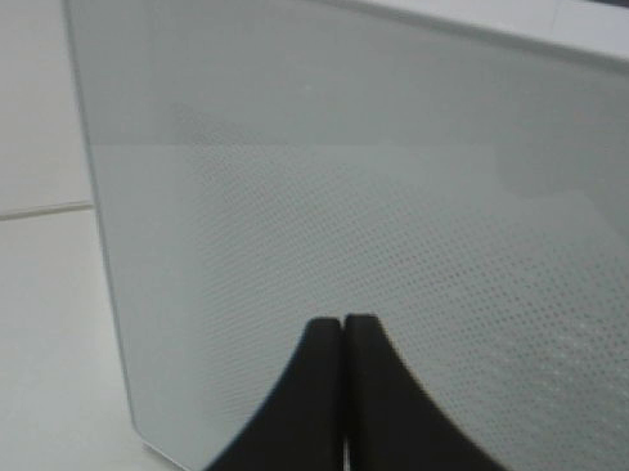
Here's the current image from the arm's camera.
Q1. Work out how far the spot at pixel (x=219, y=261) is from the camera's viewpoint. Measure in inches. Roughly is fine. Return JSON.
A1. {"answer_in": 9}

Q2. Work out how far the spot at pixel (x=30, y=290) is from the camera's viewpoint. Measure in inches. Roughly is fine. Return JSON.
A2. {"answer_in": 19}

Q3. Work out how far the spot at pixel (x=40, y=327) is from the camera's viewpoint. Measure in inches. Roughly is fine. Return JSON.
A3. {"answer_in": 18}

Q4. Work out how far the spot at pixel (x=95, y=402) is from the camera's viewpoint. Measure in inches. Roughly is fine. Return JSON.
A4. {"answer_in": 15}

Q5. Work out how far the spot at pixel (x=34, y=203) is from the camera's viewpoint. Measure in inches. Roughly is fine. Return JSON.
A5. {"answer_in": 23}

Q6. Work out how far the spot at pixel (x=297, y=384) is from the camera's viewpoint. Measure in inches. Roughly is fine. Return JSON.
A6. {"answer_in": 4}

